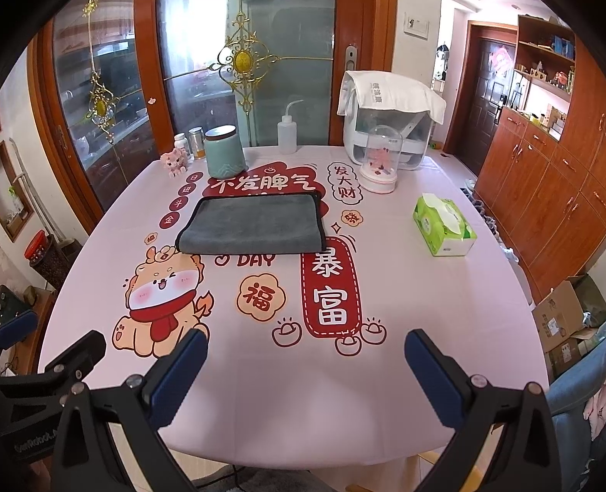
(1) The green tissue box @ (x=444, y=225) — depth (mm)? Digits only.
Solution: 407
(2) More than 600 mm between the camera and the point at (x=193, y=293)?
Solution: no
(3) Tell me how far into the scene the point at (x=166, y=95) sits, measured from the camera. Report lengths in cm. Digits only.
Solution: 63.2
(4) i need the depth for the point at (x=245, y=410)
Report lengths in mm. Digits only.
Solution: 253
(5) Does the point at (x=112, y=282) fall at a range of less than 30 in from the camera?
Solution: yes
